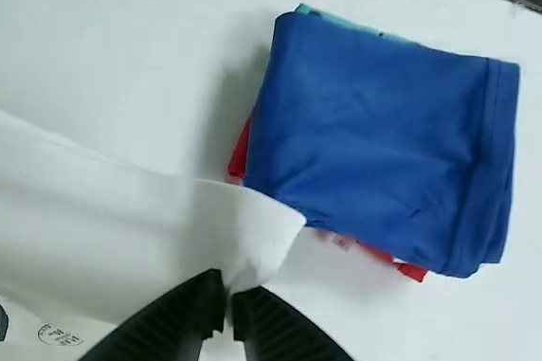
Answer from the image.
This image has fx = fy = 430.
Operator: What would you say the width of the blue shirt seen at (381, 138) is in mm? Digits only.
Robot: 165
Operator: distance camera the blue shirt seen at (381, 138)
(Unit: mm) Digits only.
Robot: 266
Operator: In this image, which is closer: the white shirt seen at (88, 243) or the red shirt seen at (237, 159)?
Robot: white shirt
